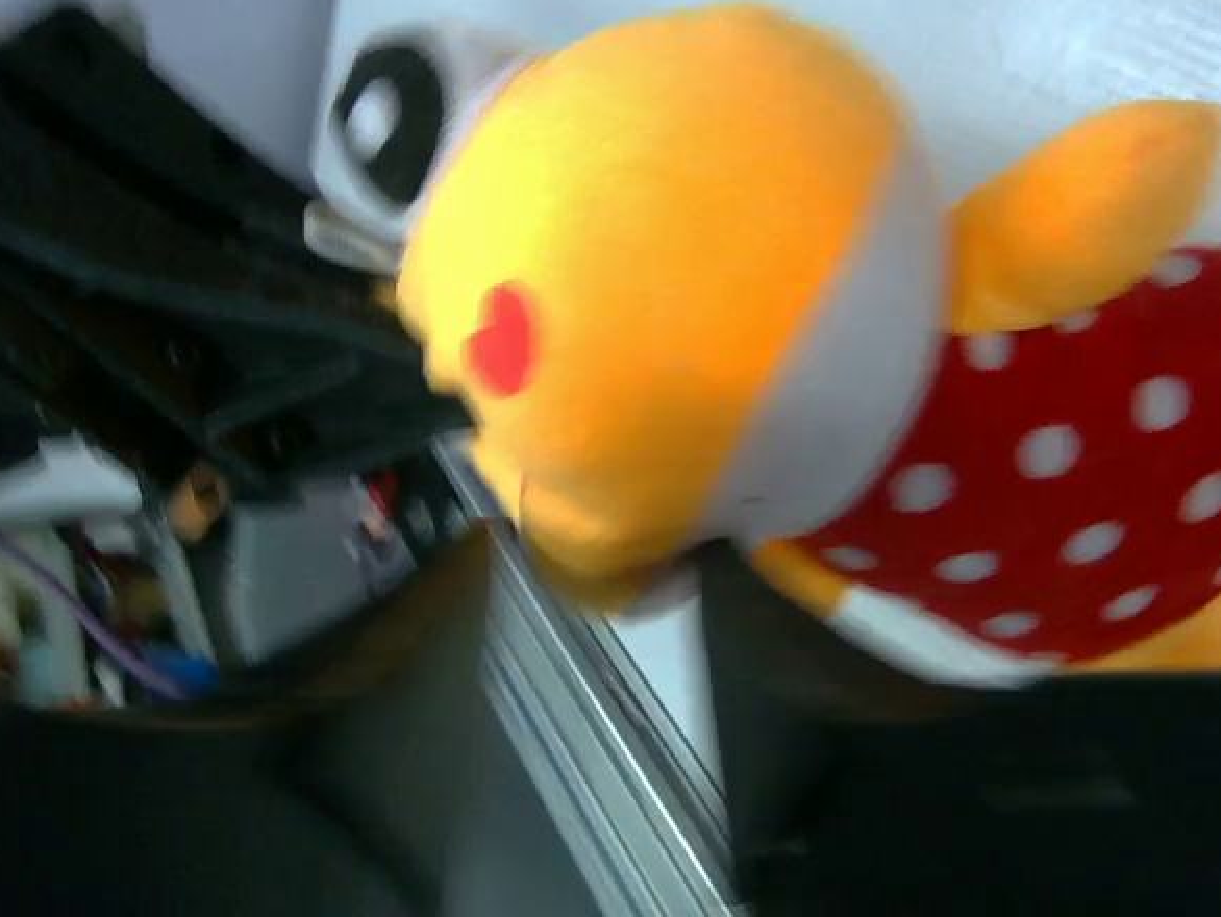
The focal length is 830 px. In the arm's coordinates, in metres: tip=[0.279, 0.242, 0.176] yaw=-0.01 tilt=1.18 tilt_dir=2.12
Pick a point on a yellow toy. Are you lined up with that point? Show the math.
Yellow toy: at (982, 426)
Going straight down, the gripper lands at: (594, 529)
Offset right in the picture ≈ 0.057 m
Offset up in the picture ≈ 0.018 m
Picture right, in the arm's axes = (cos(yaw), sin(yaw)) = (cos(-0.01), sin(-0.01)) = (1.000, -0.010)
Picture up, in the arm's axes = (-sin(yaw), cos(yaw)) = (0.010, 1.000)
Move = offset right · picture right + offset up · picture up = 0.057 · (1.000, -0.010) + 0.018 · (0.010, 1.000) = (0.057, 0.017) m
New position = tip + move = (0.279, 0.242) + (0.057, 0.017) = (0.336, 0.259) m
Distance to move = √(0.057² + 0.017²) = 0.059 m
Lined up (within 0.02 m)? 0.059 ≥ 0.02, so no
